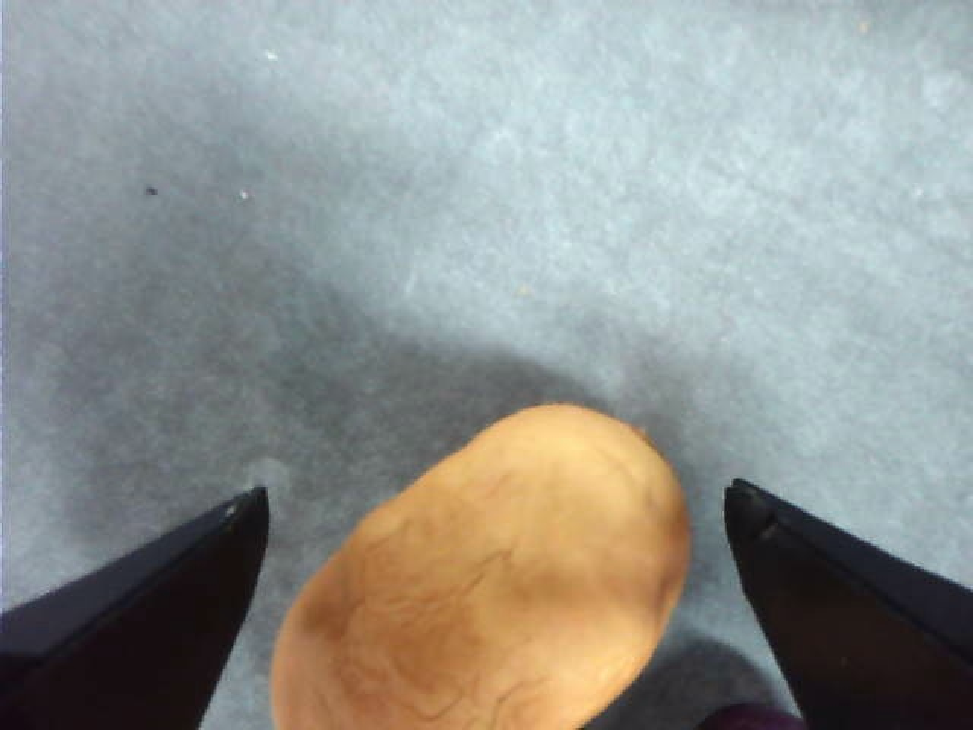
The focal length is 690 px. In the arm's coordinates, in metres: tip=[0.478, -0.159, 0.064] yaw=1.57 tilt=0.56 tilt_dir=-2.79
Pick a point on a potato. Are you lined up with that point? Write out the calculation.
Potato: at (494, 586)
Spot straight below the gripper: (497, 505)
Offset right in the picture ≈ 0.002 m
Offset up in the picture ≈ -0.012 m
Picture right, in the arm's axes = (cos(yaw), sin(yaw)) = (cos(1.57), sin(1.57)) = (0.001, 1.000)
Picture up, in the arm's axes = (-sin(yaw), cos(yaw)) = (-1.000, 0.001)
Move = offset right × picture right + offset up × picture up = 0.002 × (0.001, 1.000) + (-0.012) × (-1.000, 0.001) = (0.012, 0.002) m
Goal = tip + move = (0.478, -0.159) + (0.012, 0.002) = (0.490, -0.157) m
Distance to move = √(0.012² + 0.002²) = 0.012 m
Lined up (within 0.02 m)? 0.012 < 0.02, so yes
